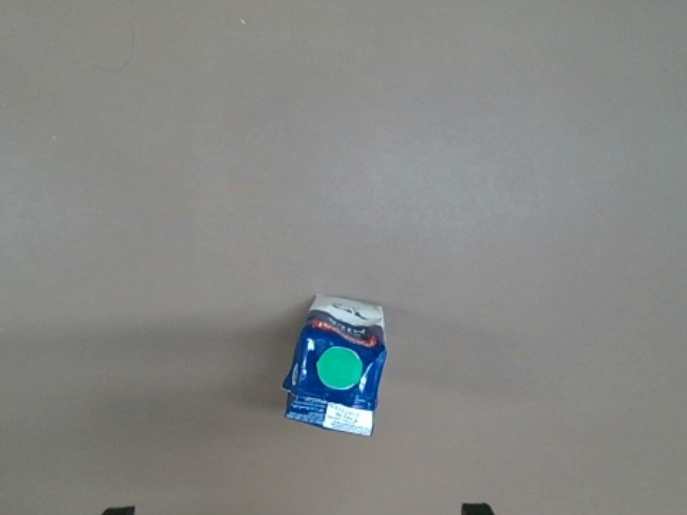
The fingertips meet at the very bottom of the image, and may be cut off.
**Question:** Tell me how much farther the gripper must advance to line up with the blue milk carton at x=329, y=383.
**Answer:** approximately 255 millimetres

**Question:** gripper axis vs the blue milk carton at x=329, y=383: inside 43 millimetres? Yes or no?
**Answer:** yes

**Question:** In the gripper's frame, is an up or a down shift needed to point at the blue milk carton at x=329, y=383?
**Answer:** down

